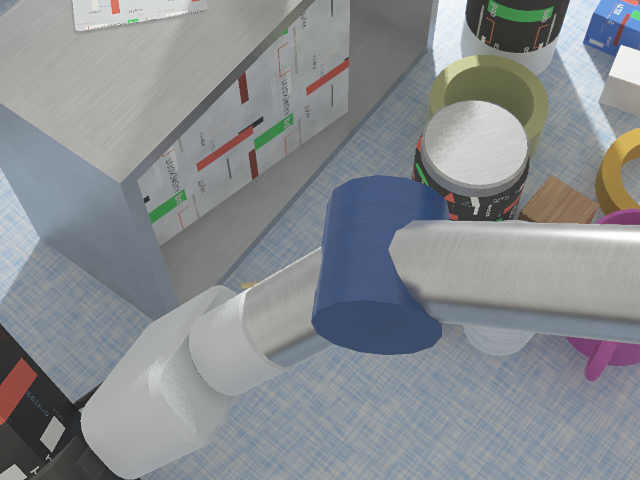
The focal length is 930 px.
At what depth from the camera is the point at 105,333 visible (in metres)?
0.741

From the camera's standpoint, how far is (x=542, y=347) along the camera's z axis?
0.730 meters

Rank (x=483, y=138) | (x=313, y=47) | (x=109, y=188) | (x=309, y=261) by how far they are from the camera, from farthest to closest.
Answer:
1. (x=313, y=47)
2. (x=483, y=138)
3. (x=109, y=188)
4. (x=309, y=261)

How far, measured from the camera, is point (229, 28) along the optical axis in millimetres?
600

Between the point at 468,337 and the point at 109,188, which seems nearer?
the point at 109,188

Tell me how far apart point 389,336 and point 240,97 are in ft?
1.037

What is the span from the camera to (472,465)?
0.686m

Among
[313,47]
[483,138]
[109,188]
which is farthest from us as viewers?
[313,47]

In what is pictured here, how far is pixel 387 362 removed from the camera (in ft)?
2.381

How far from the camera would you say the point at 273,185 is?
31.23 inches

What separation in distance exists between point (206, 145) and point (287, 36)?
10.3 cm

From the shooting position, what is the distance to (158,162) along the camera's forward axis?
0.681m

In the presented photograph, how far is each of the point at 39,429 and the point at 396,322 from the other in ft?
0.850

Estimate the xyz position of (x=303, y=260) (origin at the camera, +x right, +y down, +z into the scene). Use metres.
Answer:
(-0.008, 0.010, 0.452)

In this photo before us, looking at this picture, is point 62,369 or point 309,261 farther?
point 62,369

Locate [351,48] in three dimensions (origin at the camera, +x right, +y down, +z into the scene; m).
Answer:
(0.029, -0.178, 0.866)

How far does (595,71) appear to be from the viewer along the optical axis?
864mm

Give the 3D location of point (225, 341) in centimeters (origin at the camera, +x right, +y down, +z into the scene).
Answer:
(-4.7, 5.1, 46.6)

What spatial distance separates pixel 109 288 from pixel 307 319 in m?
0.357

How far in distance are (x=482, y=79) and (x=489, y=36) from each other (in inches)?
1.48

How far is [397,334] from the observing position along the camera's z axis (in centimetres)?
43.1

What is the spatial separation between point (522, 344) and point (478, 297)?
0.342m

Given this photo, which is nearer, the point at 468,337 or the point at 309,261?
the point at 309,261
